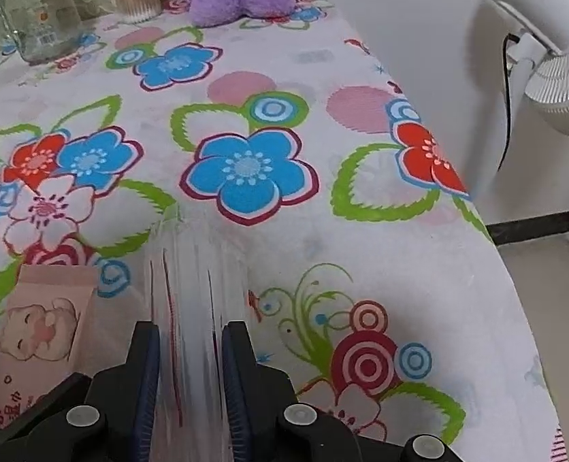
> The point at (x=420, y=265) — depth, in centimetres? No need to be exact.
20 cm
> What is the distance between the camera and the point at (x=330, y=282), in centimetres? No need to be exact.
19 cm
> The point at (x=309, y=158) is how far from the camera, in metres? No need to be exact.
0.25 m
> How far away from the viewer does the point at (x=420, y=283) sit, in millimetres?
191 mm
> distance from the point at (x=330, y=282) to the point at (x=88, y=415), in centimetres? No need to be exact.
14 cm
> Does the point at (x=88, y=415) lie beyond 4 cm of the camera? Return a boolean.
true
